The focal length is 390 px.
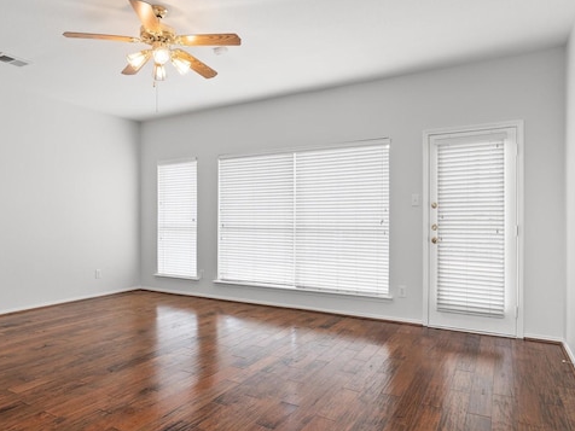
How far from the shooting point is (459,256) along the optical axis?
13.7ft

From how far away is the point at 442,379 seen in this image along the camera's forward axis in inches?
113

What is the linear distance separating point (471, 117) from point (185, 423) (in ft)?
12.6

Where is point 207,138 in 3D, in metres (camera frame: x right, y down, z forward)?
(-1.22, -1.16, 5.90)

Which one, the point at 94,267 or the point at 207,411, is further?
the point at 94,267

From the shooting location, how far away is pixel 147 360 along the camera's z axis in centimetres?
320

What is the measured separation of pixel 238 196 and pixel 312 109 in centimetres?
160

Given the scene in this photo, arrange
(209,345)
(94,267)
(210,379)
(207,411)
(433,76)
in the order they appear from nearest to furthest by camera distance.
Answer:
1. (207,411)
2. (210,379)
3. (209,345)
4. (433,76)
5. (94,267)

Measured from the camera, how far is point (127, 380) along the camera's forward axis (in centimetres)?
278

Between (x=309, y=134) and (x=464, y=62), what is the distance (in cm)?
188

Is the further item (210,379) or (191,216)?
(191,216)

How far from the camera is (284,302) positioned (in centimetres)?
520

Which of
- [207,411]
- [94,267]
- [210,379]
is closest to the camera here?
[207,411]

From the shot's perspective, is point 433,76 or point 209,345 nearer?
point 209,345

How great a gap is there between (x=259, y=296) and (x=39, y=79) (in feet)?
12.4

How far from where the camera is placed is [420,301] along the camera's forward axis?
4339 millimetres

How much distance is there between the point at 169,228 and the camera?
20.7 feet

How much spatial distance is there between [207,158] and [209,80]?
1476 mm

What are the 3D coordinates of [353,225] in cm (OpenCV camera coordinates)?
(79, 12, 476)

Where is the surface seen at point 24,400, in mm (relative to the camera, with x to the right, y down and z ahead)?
(-1690, 1188, 2461)

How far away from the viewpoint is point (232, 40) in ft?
9.52

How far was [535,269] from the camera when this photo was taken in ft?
12.7

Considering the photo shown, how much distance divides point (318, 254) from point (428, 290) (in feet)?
4.49
